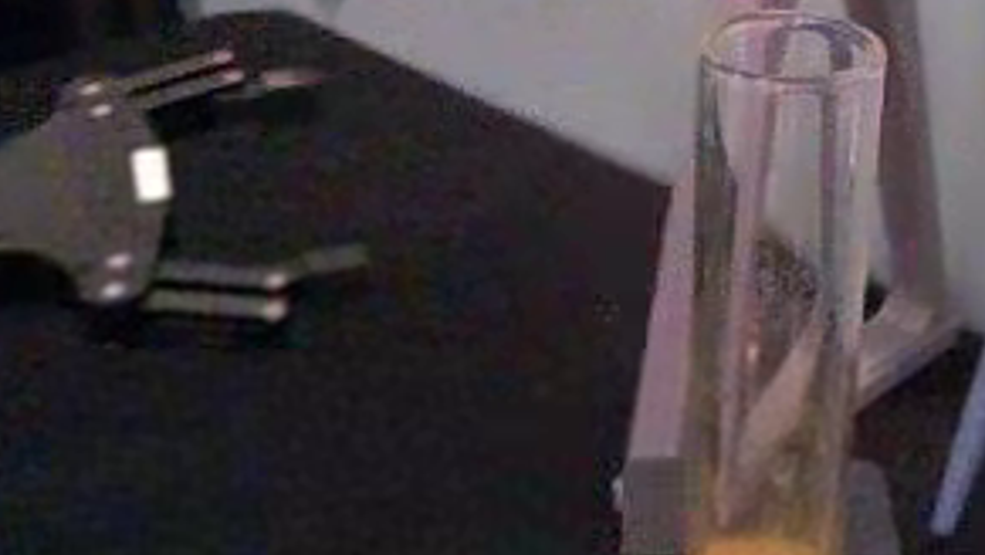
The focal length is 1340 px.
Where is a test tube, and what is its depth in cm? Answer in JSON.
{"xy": [786, 126], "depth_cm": 11.3}
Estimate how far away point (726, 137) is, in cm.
11.5
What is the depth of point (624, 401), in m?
0.510
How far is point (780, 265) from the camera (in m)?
0.118
